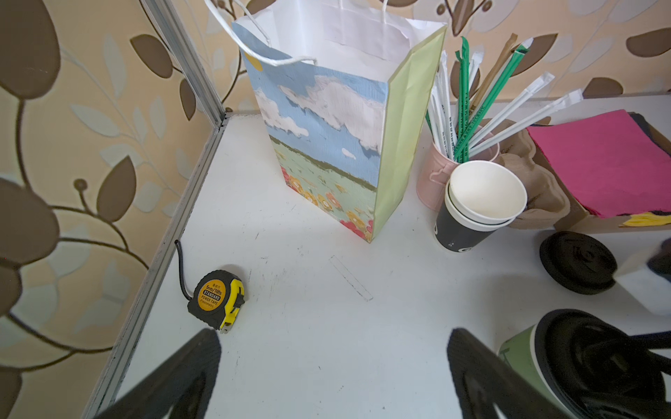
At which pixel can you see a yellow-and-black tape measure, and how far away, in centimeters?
(217, 295), 34.0 centimeters

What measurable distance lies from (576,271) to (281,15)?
52.0 centimetres

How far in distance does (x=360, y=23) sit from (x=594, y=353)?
1.259ft

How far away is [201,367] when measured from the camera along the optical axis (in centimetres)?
8.2

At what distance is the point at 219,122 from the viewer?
653mm

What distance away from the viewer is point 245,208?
0.462 m

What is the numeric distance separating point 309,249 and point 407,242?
169 millimetres

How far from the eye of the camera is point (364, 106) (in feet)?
0.694

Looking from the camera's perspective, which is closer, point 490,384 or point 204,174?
point 490,384

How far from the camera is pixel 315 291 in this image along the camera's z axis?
1.210ft

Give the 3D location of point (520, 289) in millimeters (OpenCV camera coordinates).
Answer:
(276, 111, 347)

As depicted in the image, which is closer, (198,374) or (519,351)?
(198,374)

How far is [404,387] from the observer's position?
0.976 ft

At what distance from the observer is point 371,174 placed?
0.270m

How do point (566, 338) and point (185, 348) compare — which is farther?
point (566, 338)

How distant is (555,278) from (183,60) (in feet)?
2.675

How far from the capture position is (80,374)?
0.338m

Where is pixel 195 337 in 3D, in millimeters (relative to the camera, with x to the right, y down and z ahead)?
(-50, 43, 83)
